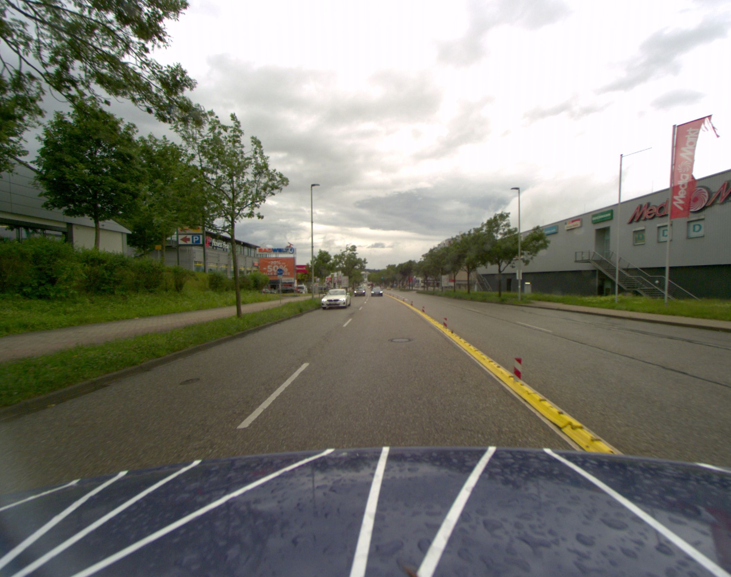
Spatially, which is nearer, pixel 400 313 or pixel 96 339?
pixel 96 339

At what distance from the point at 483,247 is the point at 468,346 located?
24104mm

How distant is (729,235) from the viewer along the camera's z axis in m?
21.4

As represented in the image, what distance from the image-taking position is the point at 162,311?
17324 millimetres

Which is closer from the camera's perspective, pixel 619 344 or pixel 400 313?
pixel 619 344

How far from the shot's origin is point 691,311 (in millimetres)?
14262

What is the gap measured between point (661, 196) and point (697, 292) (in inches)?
363

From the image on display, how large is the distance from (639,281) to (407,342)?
3223 centimetres

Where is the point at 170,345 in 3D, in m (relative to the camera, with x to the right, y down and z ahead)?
(-4.96, 1.46, 8.45)

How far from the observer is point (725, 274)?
71.9 feet

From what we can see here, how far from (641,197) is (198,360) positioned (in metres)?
39.0

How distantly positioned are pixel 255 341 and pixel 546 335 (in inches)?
381

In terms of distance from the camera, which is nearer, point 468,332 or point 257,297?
point 468,332

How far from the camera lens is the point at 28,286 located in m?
14.7

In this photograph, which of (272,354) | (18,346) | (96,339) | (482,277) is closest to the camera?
(272,354)

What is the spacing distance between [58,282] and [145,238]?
2239 centimetres

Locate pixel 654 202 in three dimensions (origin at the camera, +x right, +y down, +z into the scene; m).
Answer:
(27.16, -8.08, 27.60)

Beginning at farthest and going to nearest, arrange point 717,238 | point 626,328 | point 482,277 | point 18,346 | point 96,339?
1. point 482,277
2. point 717,238
3. point 626,328
4. point 96,339
5. point 18,346

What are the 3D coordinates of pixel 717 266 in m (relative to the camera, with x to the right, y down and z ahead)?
(27.39, -1.72, 22.51)

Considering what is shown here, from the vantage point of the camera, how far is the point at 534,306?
23560 mm

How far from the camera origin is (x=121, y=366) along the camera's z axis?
21.5ft

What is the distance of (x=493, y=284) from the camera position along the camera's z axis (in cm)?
6634

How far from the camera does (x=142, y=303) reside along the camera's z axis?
18681 mm
